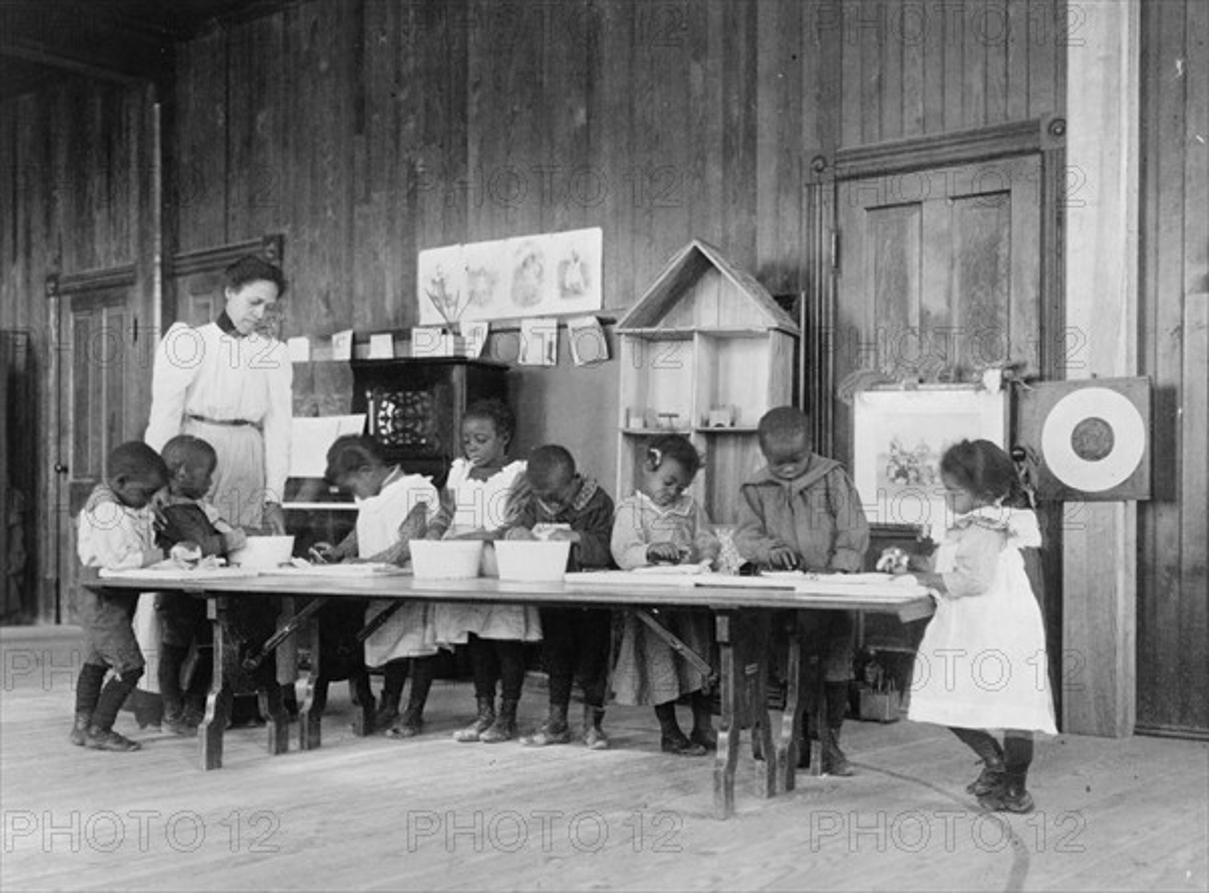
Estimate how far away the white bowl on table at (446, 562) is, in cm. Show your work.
Edges: (410, 560), (481, 560)
Physical size: about 23.1 cm
Size in pixels = 481 - 410 = 71 px
Focal length: about 1440 px
Depth = focal length * physical size / size in pixels = 1440 * 23.1 / 71 = 468.5 cm
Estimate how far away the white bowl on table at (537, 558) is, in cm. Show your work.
Edges: (496, 561), (568, 561)
Physical size: about 22.6 cm
Size in pixels = 568 - 496 = 72 px
Depth = focal length * physical size / size in pixels = 1440 * 22.6 / 72 = 452.0 cm
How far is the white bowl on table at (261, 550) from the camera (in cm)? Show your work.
Edges: (230, 556), (292, 554)
Physical size: about 22.2 cm
Size in pixels = sqrt((292 - 230)^2 + (556 - 554)^2) = 62 px
Depth = focal length * physical size / size in pixels = 1440 * 22.2 / 62 = 515.6 cm
